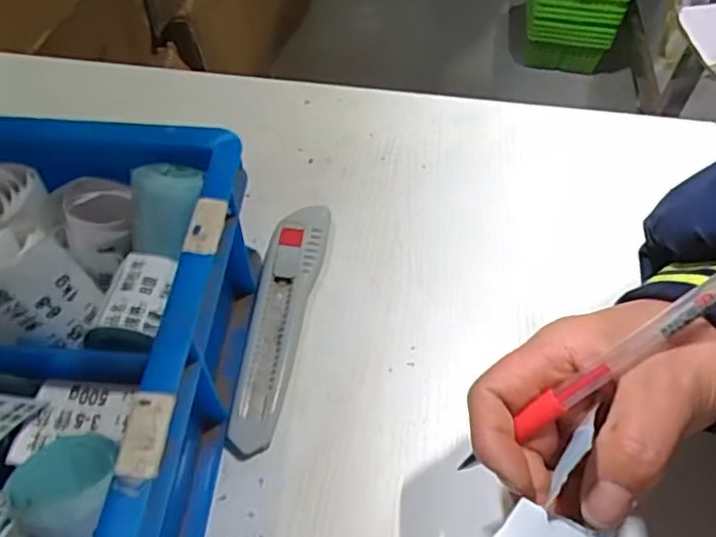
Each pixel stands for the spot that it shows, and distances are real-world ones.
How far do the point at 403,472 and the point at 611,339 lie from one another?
0.423 feet

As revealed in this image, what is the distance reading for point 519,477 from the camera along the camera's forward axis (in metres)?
0.227

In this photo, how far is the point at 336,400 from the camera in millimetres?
334

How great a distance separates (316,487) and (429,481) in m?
0.057

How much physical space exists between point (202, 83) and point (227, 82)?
21 mm

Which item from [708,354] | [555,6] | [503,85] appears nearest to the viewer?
[708,354]

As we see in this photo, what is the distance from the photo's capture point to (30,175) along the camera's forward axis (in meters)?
0.315

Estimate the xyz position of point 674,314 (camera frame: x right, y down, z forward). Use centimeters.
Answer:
(11.4, 1.7, 22.2)

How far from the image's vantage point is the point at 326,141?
0.440m

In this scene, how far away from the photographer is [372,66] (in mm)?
1907

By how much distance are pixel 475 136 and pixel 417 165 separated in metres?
0.053

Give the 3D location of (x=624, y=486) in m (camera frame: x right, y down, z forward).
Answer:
(0.092, 0.076, 0.213)

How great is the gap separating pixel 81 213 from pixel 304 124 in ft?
0.624

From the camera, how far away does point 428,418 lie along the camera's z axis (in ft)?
1.086

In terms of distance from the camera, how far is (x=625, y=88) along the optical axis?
1.557 meters

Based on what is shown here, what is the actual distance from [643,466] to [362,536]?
0.143 meters

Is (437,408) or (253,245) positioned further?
(253,245)

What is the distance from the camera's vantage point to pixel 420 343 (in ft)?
1.174

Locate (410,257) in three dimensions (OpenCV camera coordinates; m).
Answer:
(0.033, -0.007, 0.393)

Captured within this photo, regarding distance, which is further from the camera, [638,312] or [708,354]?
[638,312]

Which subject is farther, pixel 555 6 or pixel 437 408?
pixel 555 6

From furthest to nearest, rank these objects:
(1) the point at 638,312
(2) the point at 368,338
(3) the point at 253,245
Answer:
(3) the point at 253,245
(2) the point at 368,338
(1) the point at 638,312

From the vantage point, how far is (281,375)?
13.24 inches
